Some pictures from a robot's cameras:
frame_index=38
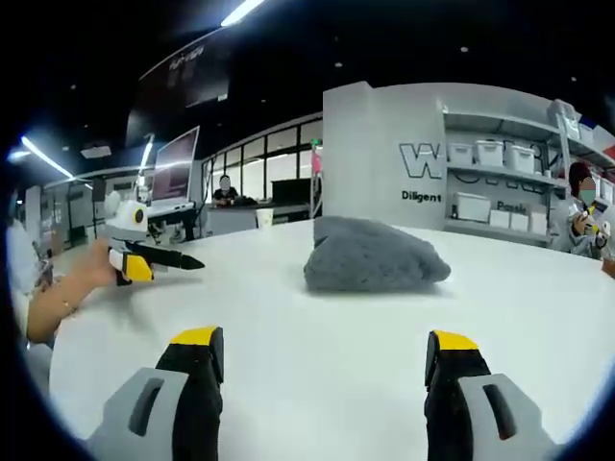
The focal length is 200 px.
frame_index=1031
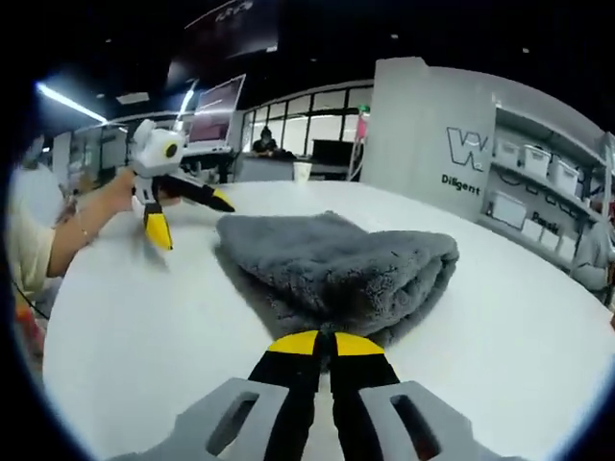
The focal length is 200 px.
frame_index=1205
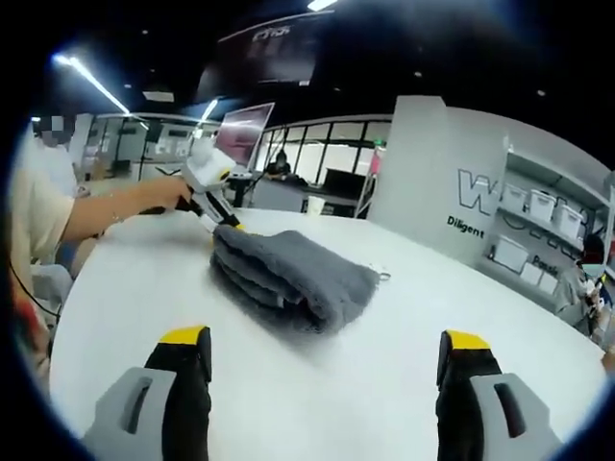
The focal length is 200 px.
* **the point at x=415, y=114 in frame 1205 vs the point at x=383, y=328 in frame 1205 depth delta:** 2.00 m
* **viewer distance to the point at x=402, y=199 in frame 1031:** 0.84 m
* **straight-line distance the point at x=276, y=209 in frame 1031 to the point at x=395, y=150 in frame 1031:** 2.49 m
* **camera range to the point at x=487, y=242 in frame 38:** 0.62 m
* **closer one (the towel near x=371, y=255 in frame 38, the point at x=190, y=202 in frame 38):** The towel near x=371, y=255 in frame 38
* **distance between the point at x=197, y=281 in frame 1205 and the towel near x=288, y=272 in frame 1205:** 0.15 m
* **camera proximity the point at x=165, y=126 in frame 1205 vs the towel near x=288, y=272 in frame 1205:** The towel near x=288, y=272 in frame 1205
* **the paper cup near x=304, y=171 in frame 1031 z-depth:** 0.78 m
